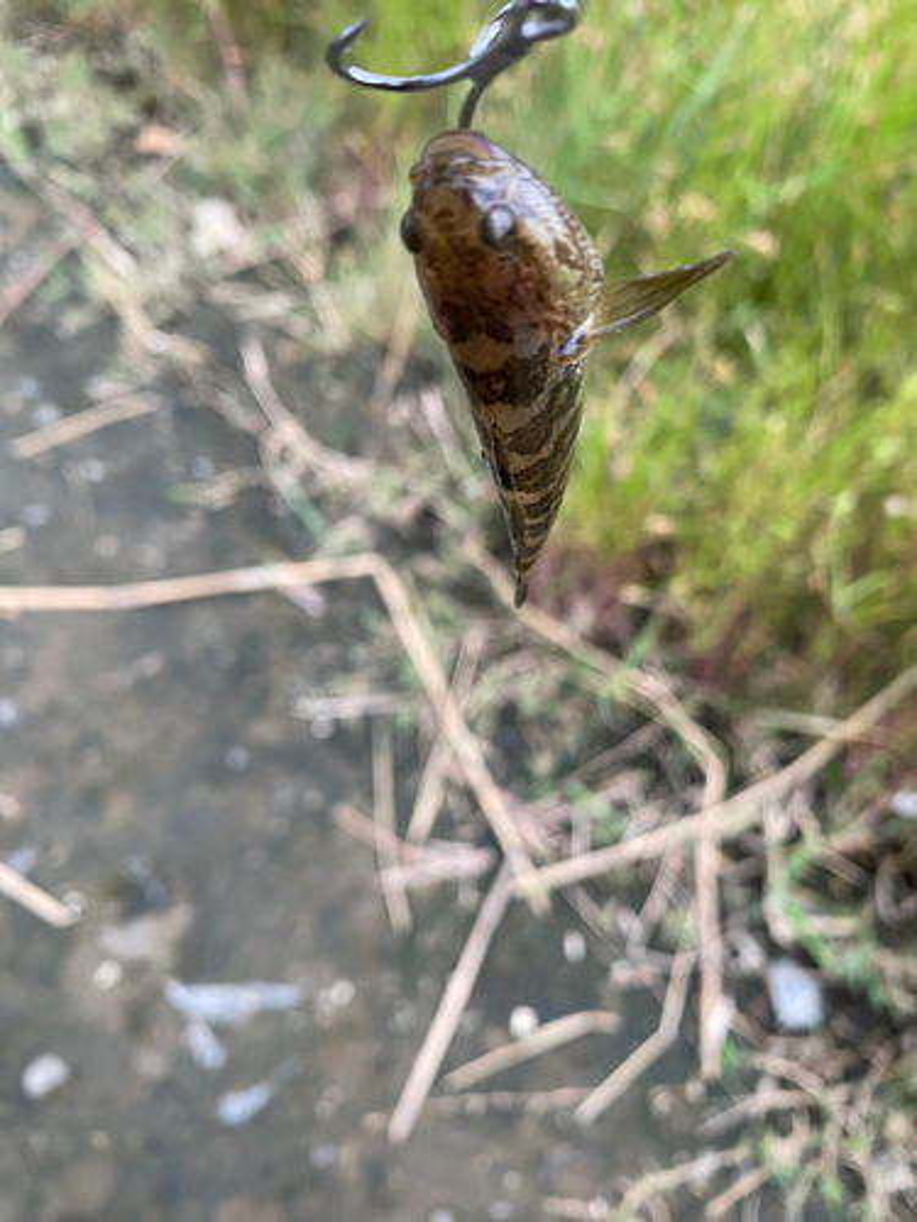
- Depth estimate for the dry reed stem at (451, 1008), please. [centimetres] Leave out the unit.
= 48.1
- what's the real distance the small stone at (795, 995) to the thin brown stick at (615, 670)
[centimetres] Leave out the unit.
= 16.4
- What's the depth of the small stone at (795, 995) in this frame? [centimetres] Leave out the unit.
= 50.2
